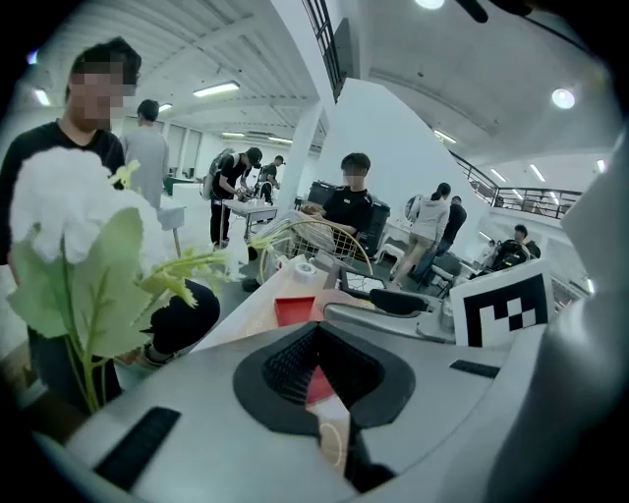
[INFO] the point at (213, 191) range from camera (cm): 152.0
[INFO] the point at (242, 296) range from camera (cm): 120.7
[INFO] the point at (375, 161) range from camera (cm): 235.0
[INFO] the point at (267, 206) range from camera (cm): 176.7
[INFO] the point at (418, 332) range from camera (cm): 9.2
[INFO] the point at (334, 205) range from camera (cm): 125.9
